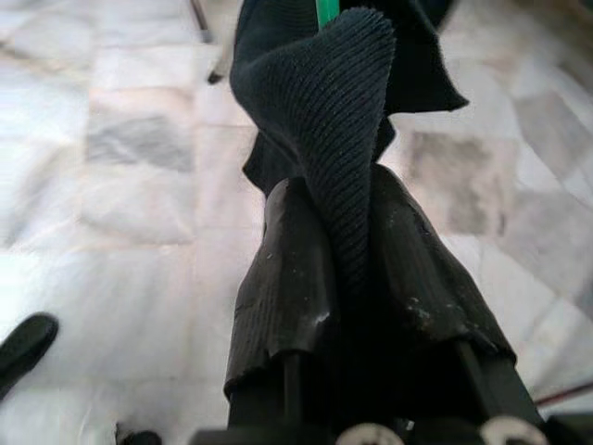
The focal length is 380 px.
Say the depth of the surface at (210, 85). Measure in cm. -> It's 98.5 cm away.
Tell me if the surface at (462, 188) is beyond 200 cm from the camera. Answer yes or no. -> No.
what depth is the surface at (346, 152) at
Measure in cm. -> Approximately 6.4 cm.
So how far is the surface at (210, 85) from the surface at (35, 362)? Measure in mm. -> Somewhere around 725 mm.
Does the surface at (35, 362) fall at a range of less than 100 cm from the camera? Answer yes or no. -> Yes.
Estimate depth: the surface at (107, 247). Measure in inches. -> I'd say 31.1 in.
